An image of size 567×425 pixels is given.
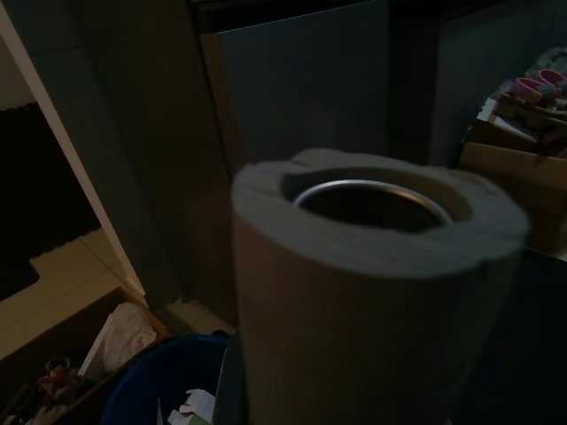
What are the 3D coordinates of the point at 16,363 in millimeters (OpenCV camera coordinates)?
(-677, 396, 909)

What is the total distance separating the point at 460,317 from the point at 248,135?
0.577 meters

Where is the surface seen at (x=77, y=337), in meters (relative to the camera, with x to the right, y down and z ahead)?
(-0.569, 0.361, 0.986)

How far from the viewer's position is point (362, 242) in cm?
6.8

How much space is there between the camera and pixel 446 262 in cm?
6.5

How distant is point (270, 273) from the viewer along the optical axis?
0.224 ft

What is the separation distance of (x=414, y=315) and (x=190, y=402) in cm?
72.8

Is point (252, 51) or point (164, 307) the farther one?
point (164, 307)

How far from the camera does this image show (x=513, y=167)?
1.096 metres

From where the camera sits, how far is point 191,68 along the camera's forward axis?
0.571 metres

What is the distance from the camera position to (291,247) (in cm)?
6.5

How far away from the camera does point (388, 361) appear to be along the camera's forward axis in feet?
0.230

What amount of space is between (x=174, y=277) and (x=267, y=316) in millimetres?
1169

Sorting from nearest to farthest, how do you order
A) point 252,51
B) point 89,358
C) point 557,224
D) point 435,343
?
point 435,343
point 252,51
point 89,358
point 557,224

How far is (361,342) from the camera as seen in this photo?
68 millimetres

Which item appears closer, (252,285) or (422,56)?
(252,285)

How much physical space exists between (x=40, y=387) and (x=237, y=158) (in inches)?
30.44

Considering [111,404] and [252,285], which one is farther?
[111,404]

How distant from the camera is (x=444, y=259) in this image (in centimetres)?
6.6

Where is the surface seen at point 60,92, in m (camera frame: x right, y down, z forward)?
(-0.521, -0.269, 0.835)

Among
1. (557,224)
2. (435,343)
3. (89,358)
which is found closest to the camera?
(435,343)

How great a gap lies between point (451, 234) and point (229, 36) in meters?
0.546

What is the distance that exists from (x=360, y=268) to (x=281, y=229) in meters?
0.016
